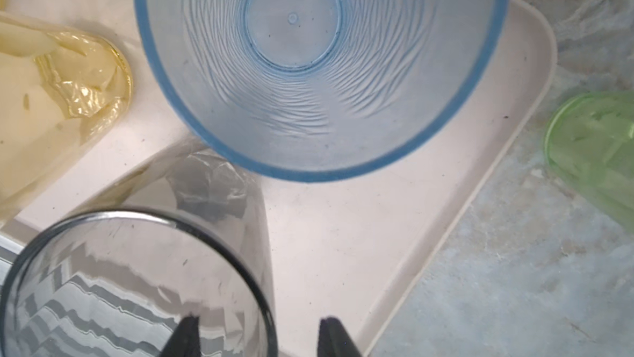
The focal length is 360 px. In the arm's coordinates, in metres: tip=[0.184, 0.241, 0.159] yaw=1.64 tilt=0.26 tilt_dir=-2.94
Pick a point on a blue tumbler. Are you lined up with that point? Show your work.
Blue tumbler: pixel (293, 15)
Where the gripper would land: (267, 317)
Error right in the picture ≈ 0.009 m
Error up in the picture ≈ 0.089 m
Picture right, in the arm's axes = (cos(yaw), sin(yaw)) = (cos(1.64), sin(1.64)) = (-0.069, 0.998)
Picture up, in the arm's axes = (-sin(yaw), cos(yaw)) = (-0.998, -0.069)
Move = error right × picture right + error up × picture up = 0.009 × (-0.069, 0.998) + 0.089 × (-0.998, -0.069) = (-0.089, 0.003) m
Goal = tip + move = (0.184, 0.241) + (-0.089, 0.003) = (0.095, 0.244) m
Length of the move = √((-0.089)² + 0.003²) = 0.089 m
Lined up (within 0.02 m)? 0.089 ≥ 0.02, so no
